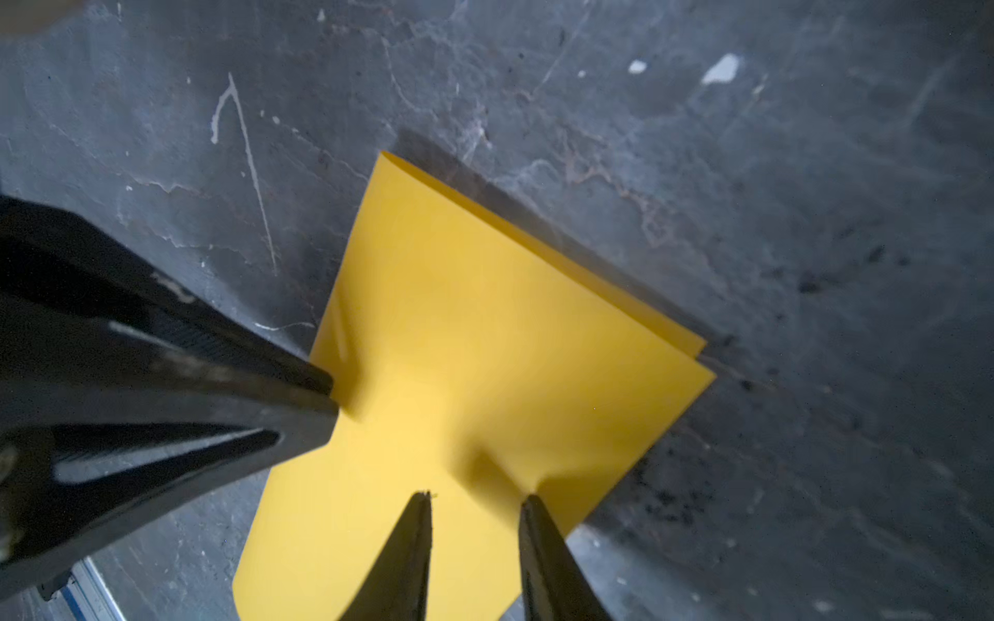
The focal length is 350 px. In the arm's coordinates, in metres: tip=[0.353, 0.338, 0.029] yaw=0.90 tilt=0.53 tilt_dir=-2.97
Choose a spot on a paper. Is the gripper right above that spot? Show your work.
Paper: pixel (484, 350)
Where the gripper would land: (483, 491)
Gap right in the picture ≈ 0.001 m
Gap up in the picture ≈ 0.040 m
Picture right, in the arm's axes = (cos(yaw), sin(yaw)) = (cos(0.90), sin(0.90)) = (0.622, 0.783)
Picture up, in the arm's axes = (-sin(yaw), cos(yaw)) = (-0.783, 0.622)
Move = gap right * picture right + gap up * picture up = 0.001 * (0.622, 0.783) + 0.040 * (-0.783, 0.622) = (-0.031, 0.026) m
Target = tip + move = (0.353, 0.338) + (-0.031, 0.026) = (0.322, 0.364) m
Length of the move = sqrt((-0.031)^2 + 0.026^2) = 0.040 m
Lined up (within 0.02 m)? 0.040 >= 0.02, so no
